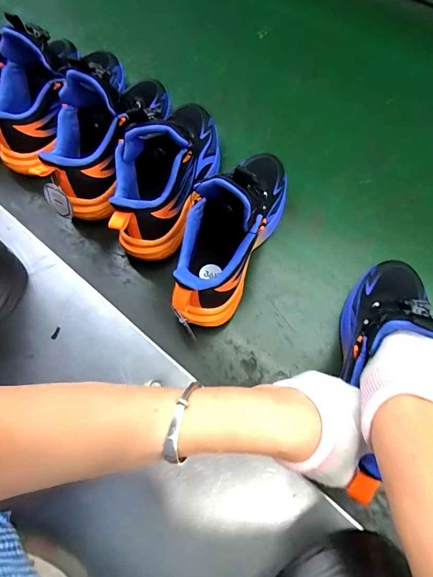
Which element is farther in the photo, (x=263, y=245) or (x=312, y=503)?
(x=263, y=245)

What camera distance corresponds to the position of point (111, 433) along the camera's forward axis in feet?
0.804

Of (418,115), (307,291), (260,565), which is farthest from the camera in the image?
(418,115)

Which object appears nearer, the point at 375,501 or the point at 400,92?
the point at 375,501

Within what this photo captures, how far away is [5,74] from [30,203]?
174mm

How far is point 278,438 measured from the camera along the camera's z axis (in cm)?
24.7

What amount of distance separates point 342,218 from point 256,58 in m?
0.349

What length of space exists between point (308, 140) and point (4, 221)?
1.418 feet

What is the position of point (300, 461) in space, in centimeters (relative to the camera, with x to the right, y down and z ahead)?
(5.8, 11.9, 25.7)

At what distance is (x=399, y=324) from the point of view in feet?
0.920

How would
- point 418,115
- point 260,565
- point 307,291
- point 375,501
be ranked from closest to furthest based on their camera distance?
1. point 260,565
2. point 375,501
3. point 307,291
4. point 418,115

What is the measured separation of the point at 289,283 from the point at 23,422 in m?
0.316

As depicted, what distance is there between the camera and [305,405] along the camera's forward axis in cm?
26.6

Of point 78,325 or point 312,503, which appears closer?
point 312,503

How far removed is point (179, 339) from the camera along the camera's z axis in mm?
437

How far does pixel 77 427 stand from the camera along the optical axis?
0.798ft

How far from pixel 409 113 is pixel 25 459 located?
0.644 metres

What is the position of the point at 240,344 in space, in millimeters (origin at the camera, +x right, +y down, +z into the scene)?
(28, 65, 433)

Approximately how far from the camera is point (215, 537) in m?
0.341

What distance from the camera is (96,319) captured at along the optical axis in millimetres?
422

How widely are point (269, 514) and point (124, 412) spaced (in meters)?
0.186

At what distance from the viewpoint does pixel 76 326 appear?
1.377 feet

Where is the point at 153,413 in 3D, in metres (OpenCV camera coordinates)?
(-0.042, 0.083, 0.248)
